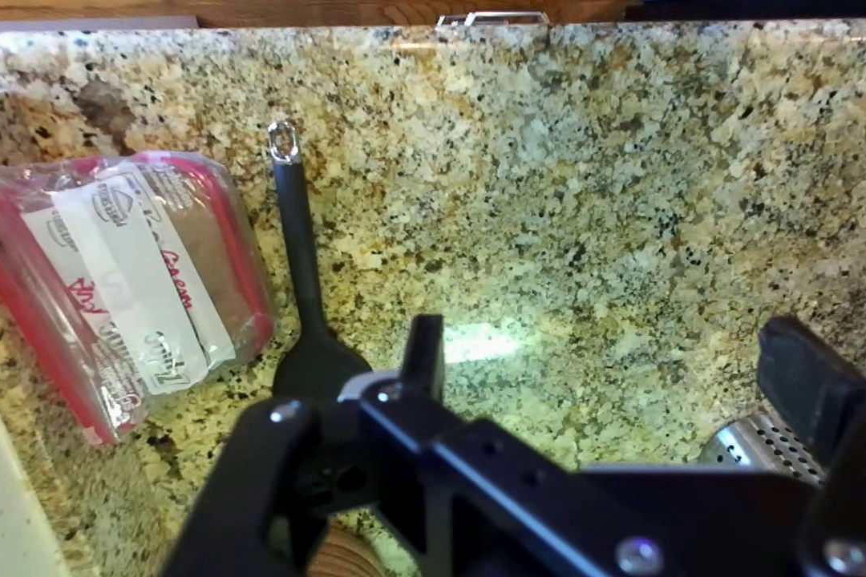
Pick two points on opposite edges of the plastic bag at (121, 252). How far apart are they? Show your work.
True span ≈ 16.9 cm
Edge pixels: (67, 161), (199, 382)
Span in the image = √((199 − 67)² + (382 − 161)²) = 257 px
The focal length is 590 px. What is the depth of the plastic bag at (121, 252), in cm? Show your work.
Depth = focal length × true span / span in the image = 590 × 16.9 / 257 = 38.8 cm
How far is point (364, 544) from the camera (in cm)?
60.3
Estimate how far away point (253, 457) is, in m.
0.095
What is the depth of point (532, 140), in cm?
46.5
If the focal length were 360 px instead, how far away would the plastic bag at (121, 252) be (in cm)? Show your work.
Depth = focal length × true span / span in the image = 360 × 16.9 / 257 = 23.7 cm
